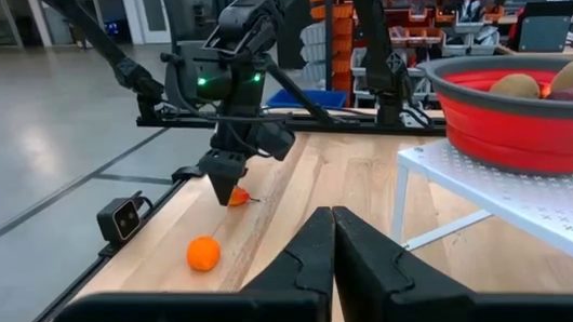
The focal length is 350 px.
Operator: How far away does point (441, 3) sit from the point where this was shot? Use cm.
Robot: The camera is 205.6 centimetres from point (441, 3).
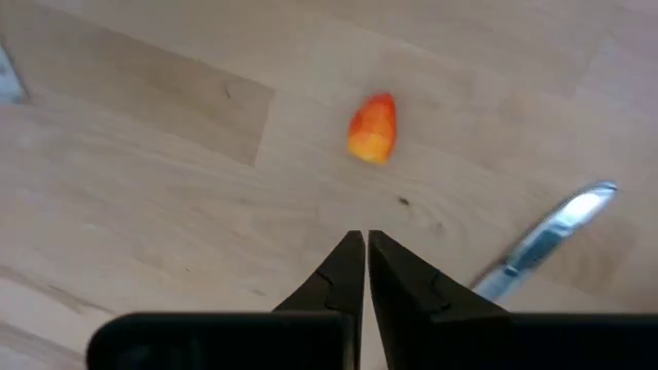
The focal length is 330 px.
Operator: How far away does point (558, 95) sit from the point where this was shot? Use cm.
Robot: The camera is 17.1 centimetres from point (558, 95).
